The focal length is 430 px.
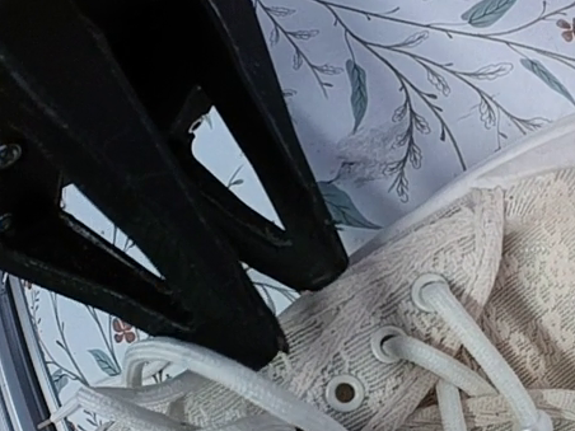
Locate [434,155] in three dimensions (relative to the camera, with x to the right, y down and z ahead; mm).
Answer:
(54, -22, 153)

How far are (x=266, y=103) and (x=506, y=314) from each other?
0.259 feet

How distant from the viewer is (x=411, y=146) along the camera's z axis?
158 mm

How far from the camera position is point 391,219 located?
15.4 cm

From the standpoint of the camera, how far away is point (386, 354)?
0.094 metres

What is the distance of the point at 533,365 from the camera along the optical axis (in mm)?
94

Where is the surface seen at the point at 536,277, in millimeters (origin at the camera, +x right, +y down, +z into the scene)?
(64, 16, 98)

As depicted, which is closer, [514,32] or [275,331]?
[275,331]

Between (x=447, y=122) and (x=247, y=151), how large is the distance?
0.292ft

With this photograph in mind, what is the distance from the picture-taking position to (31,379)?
217mm

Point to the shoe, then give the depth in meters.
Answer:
(543, 267), 0.097 meters

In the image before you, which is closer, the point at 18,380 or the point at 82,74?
the point at 82,74

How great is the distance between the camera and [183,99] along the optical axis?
10.7cm

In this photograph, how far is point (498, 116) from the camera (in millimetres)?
146

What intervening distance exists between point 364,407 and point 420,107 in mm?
115

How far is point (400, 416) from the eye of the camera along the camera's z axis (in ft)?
0.296

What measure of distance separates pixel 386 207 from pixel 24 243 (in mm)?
119
